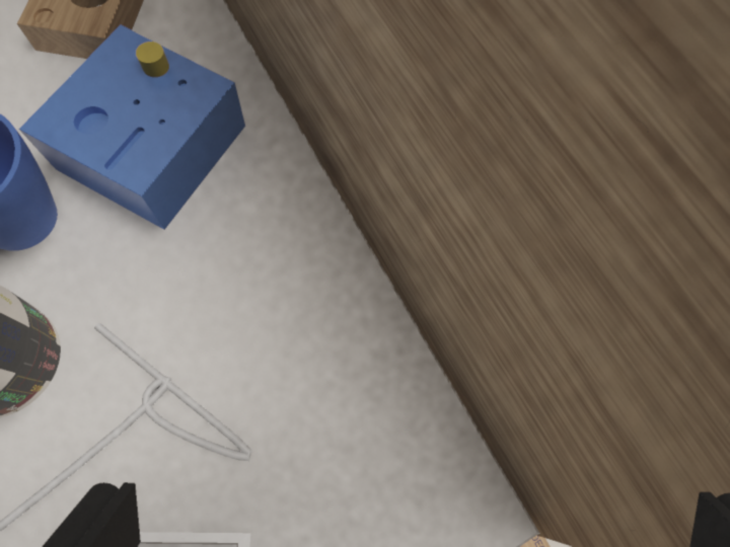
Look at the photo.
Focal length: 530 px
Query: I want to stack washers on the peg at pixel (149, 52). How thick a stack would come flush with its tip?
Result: 1.7 cm
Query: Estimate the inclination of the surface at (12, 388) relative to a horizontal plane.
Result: 88°
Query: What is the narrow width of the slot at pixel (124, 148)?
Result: 0.8 cm
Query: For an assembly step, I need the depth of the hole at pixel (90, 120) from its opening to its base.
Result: 0.8 cm
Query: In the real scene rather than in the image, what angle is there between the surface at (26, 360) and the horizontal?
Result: 88°
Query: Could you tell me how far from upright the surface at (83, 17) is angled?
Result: 90°
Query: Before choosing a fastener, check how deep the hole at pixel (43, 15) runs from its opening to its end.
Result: 0.3 cm
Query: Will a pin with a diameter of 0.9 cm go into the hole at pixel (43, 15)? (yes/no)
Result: yes
